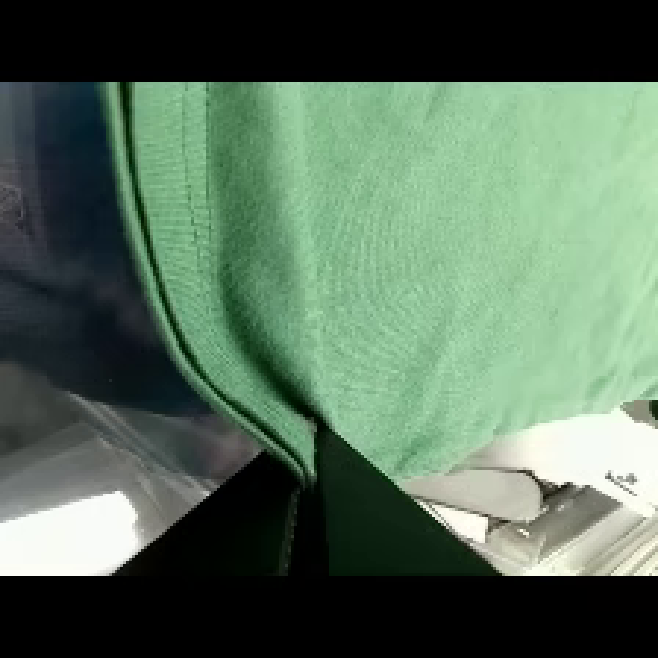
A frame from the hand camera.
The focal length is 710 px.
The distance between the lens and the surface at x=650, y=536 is 63.0 cm.
